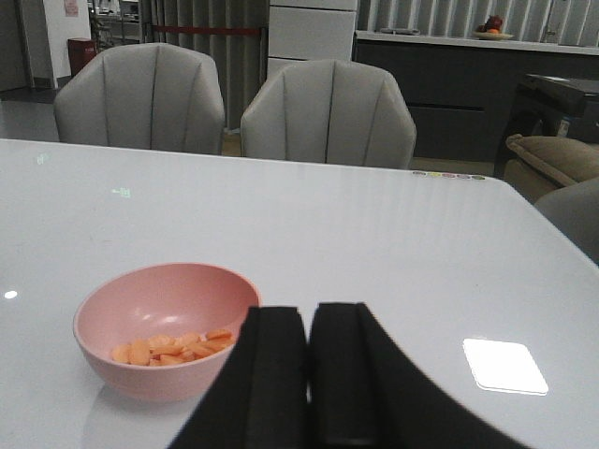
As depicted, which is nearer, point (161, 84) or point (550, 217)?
point (550, 217)

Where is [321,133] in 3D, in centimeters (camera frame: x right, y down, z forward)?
(7.0, -23.0, 131.9)

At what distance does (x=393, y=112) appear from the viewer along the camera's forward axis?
1.217 m

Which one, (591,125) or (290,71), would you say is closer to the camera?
(290,71)

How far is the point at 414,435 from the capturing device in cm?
6.9

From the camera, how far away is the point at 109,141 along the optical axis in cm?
135.2

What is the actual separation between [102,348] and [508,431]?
1.011 ft

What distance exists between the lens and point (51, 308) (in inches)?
17.33

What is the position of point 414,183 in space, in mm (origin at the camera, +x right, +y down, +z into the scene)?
(211, -54, 831)

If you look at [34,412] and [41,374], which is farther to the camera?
[41,374]

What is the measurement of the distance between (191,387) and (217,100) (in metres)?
1.057

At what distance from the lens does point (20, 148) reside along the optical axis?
0.893 m

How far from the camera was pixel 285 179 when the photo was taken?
821 millimetres

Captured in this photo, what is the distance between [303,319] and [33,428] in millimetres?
230

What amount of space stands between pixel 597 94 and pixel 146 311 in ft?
5.530

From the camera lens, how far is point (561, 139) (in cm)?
148.5

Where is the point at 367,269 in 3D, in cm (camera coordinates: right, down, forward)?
(8.3, 6.6, 54.3)

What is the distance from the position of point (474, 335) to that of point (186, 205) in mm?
433

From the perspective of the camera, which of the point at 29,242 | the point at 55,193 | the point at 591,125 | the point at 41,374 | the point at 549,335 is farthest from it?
the point at 591,125

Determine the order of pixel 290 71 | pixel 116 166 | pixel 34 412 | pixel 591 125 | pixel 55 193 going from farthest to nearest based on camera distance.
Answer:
pixel 591 125, pixel 290 71, pixel 116 166, pixel 55 193, pixel 34 412

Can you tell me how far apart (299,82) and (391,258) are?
84.5 cm

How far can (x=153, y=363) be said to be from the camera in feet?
1.185

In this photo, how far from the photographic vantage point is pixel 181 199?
0.707 metres
